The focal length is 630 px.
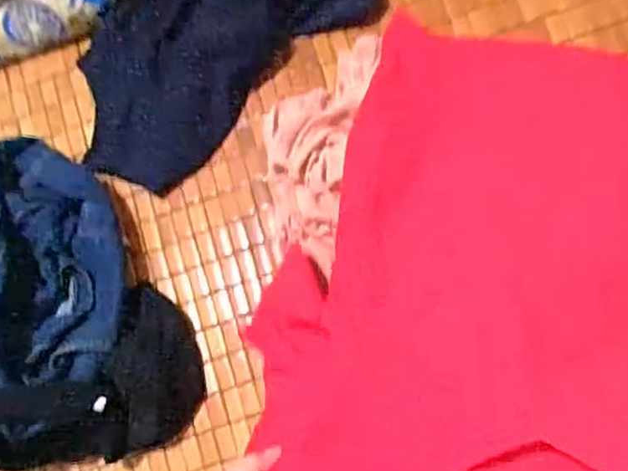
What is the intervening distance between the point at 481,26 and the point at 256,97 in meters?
0.26

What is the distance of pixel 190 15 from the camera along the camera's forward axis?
750 millimetres

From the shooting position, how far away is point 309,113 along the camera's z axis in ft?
2.25

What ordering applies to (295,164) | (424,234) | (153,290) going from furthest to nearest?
(153,290)
(295,164)
(424,234)

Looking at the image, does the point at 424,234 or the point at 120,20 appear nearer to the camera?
the point at 424,234

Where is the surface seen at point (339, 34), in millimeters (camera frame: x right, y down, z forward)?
(34, -220, 737)

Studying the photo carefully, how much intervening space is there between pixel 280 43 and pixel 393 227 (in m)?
0.28

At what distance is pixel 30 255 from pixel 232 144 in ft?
0.78

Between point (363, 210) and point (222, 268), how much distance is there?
7.63 inches

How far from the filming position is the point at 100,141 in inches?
30.61

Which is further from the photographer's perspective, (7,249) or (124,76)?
(124,76)

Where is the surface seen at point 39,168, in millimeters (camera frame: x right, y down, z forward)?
(-291, -67, 751)

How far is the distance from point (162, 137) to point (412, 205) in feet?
1.04

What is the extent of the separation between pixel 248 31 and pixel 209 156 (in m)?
0.14

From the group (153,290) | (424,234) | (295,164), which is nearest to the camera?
(424,234)

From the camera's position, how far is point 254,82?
0.75 meters

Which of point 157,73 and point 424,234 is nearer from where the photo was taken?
point 424,234

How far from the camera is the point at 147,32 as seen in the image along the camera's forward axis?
76.6 centimetres

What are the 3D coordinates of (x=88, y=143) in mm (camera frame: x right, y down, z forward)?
(-251, -100, 785)

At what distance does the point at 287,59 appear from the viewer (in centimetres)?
74.6

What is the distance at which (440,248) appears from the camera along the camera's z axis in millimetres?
580

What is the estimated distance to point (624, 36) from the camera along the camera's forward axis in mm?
662

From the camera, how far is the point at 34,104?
82.1cm
